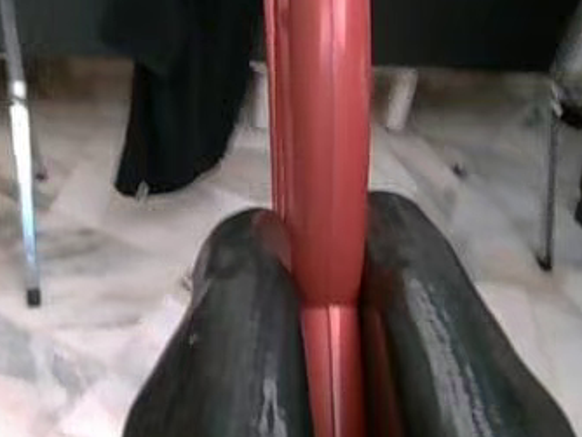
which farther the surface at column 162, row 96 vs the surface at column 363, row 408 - The surface at column 162, row 96.
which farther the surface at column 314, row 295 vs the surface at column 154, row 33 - The surface at column 154, row 33.
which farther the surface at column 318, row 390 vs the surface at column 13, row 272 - The surface at column 13, row 272.
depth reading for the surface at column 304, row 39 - 7.7 centimetres.
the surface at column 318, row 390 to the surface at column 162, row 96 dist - 113.5 centimetres.
